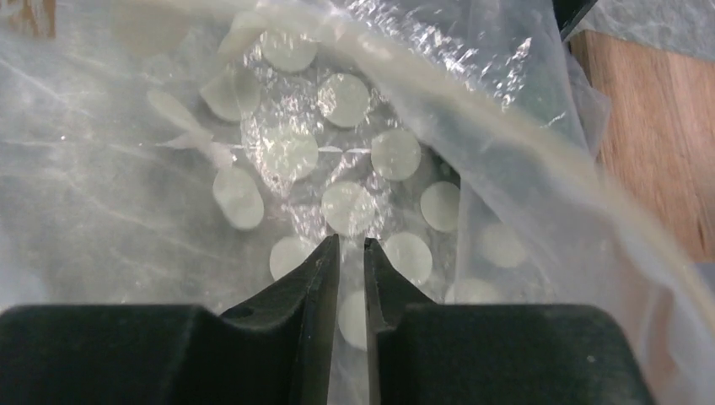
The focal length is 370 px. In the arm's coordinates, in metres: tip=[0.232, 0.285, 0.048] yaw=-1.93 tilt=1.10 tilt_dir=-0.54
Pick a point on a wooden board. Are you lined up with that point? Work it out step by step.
Wooden board: pixel (656, 83)
Where the gripper would land if it went straight down: (326, 252)
Offset right in the picture ≈ 0.257 m
Offset up in the picture ≈ 0.134 m
Picture right, in the arm's axes = (cos(yaw), sin(yaw)) = (cos(-1.93), sin(-1.93)) = (-0.352, -0.936)
Picture up, in the arm's axes = (-sin(yaw), cos(yaw)) = (0.936, -0.352)
Move = offset right × picture right + offset up × picture up = 0.257 × (-0.352, -0.936) + 0.134 × (0.936, -0.352) = (0.035, -0.288) m
Target = tip + move = (0.232, 0.285) + (0.035, -0.288) = (0.267, -0.003) m
Length of the move = √(0.035² + (-0.288)²) = 0.290 m
Lined up (within 0.02 m)? 0.290 ≥ 0.02, so no
